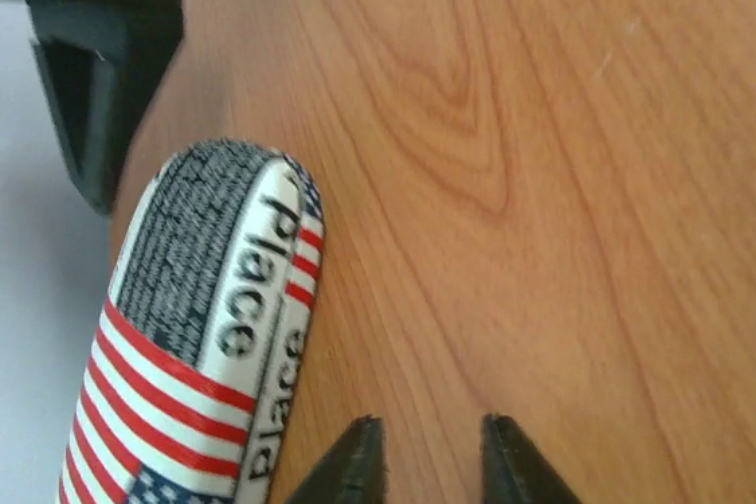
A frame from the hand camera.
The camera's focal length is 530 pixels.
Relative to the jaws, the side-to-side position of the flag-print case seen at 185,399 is 6.0 cm left.
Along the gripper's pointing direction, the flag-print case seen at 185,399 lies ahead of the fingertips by 2.9 cm.
